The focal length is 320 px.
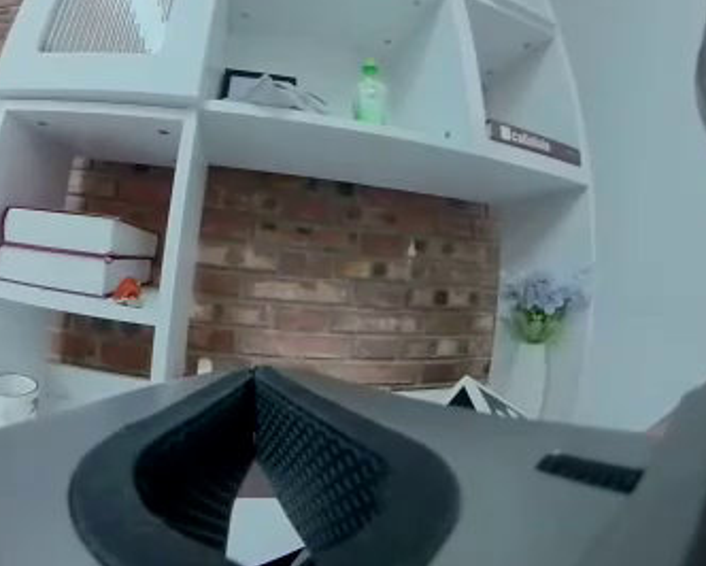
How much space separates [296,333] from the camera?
0.690 meters

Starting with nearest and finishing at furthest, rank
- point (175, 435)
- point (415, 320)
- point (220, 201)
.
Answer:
point (175, 435) → point (220, 201) → point (415, 320)

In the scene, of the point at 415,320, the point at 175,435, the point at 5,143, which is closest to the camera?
the point at 175,435

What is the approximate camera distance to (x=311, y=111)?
14.64 inches

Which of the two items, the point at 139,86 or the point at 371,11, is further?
the point at 371,11

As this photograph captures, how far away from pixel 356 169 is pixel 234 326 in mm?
397

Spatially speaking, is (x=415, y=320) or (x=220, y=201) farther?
(x=415, y=320)

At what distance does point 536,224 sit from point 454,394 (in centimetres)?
60.7

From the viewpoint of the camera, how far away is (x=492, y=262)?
2.883ft

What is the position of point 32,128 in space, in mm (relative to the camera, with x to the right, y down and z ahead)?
(-439, -204, 264)

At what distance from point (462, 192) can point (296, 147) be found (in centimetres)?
39.4

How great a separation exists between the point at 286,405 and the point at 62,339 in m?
0.706

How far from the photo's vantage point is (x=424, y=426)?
7.9cm

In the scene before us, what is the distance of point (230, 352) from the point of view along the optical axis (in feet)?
2.100

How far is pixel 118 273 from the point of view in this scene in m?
0.352

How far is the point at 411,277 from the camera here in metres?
0.785

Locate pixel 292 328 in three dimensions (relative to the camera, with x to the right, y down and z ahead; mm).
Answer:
(-125, 100, 686)

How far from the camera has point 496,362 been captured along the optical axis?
0.796m

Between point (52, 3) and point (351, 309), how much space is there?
0.787 metres

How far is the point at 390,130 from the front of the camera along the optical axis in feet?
1.320

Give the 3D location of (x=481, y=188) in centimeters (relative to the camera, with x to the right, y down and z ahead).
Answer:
(26.5, -17.9, 64.0)

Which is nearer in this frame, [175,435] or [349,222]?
[175,435]

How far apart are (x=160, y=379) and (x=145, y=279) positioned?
0.294m
